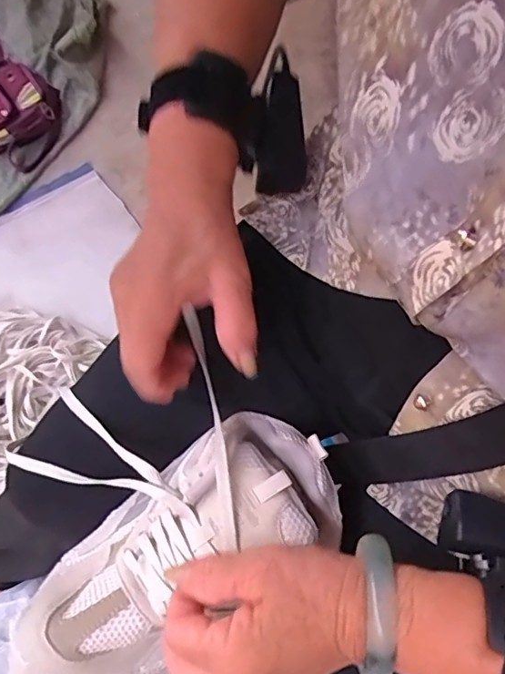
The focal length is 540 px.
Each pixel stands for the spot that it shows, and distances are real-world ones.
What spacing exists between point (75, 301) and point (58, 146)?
267 millimetres

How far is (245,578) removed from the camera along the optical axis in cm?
24.1

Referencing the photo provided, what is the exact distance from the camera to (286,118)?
34.2 cm

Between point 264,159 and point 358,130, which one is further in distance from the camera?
point 264,159

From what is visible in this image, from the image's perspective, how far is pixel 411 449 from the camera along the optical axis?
30.8 centimetres

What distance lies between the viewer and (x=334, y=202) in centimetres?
33.1

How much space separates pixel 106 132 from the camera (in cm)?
95.2

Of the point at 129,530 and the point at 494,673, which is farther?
the point at 129,530

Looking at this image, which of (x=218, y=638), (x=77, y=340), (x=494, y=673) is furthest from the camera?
(x=77, y=340)

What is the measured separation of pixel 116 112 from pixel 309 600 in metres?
0.926

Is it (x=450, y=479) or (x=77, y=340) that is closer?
(x=450, y=479)

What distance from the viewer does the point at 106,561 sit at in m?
0.339

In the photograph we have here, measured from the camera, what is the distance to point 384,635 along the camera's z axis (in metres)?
0.219

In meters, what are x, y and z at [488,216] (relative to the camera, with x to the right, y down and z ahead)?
(0.086, -0.043, 0.199)

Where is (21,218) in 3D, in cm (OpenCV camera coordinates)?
(-37.0, -18.6, 89.6)

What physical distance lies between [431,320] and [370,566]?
115 millimetres

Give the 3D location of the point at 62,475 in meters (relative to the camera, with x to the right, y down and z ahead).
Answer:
(-0.135, 0.100, 0.376)

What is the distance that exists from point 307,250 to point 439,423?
0.142 m

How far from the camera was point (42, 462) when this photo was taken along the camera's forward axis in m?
0.386

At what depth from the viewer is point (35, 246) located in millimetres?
872

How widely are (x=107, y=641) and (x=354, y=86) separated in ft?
1.078

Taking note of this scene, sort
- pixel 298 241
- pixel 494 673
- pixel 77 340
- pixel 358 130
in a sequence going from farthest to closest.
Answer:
1. pixel 77 340
2. pixel 298 241
3. pixel 358 130
4. pixel 494 673

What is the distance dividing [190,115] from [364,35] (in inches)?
3.95
